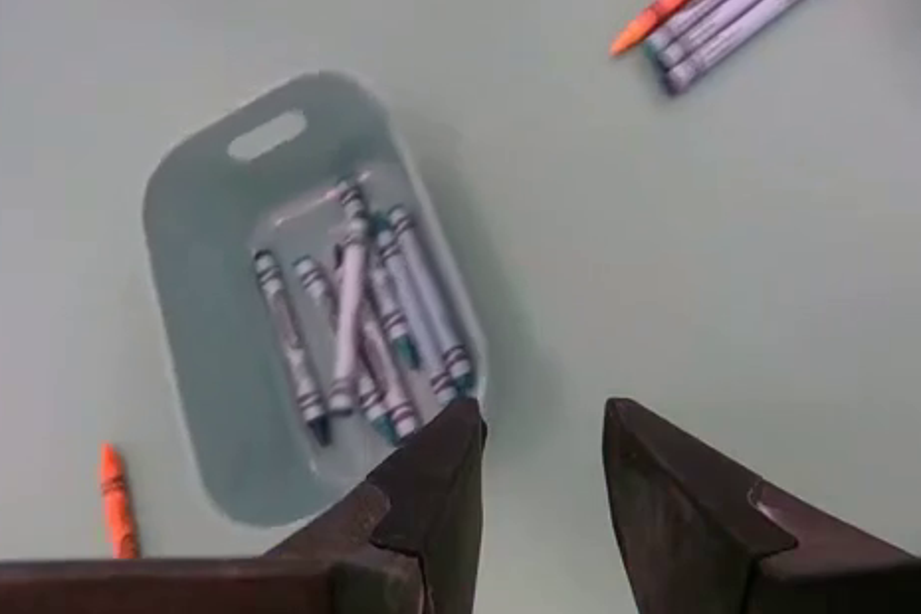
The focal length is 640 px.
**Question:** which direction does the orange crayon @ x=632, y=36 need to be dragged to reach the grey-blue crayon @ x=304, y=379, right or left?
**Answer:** Left.

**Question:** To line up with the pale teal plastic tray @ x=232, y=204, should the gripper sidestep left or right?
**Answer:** Left.

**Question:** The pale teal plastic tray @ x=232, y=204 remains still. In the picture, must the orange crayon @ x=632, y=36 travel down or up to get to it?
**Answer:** Down.

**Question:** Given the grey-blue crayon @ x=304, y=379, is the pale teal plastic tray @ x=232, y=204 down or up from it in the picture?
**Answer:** Up.

